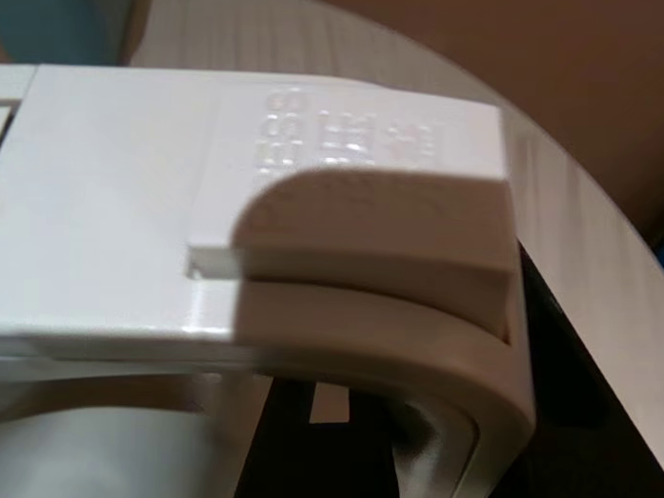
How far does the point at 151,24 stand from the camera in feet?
1.15

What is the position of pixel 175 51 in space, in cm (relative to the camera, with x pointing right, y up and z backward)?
(-8.2, 10.5, -33.6)

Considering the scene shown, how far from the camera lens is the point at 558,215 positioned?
0.28 m

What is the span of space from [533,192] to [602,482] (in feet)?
0.77

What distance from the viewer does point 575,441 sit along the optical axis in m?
0.07

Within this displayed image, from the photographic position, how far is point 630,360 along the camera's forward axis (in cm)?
24.5

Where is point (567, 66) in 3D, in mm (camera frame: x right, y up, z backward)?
(182, 141, -462)

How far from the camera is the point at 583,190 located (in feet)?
0.95

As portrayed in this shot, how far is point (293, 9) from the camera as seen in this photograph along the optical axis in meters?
0.36

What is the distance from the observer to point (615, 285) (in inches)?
10.38

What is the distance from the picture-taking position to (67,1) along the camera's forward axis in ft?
0.92

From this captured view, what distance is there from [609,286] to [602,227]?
0.105ft

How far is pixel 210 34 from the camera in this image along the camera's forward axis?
34.4 centimetres

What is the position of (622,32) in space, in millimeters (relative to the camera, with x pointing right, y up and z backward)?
(213, 158, -435)
